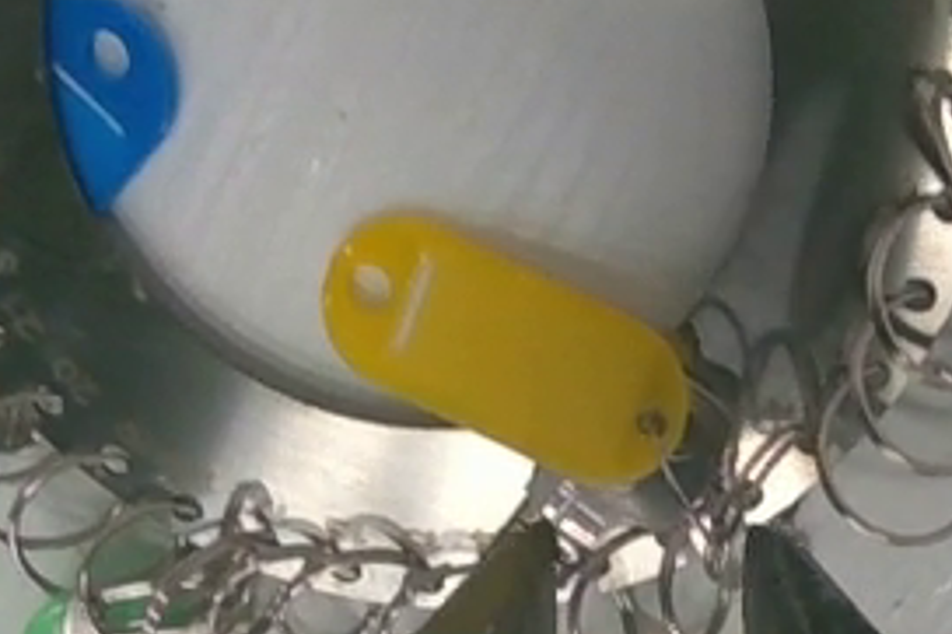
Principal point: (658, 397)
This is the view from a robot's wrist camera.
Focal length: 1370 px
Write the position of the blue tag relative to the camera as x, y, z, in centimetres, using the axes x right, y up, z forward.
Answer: (-6.6, 3.9, 16.4)
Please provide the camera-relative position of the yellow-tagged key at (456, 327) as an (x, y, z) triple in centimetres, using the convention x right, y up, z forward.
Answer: (-2.5, 0.9, 16.8)
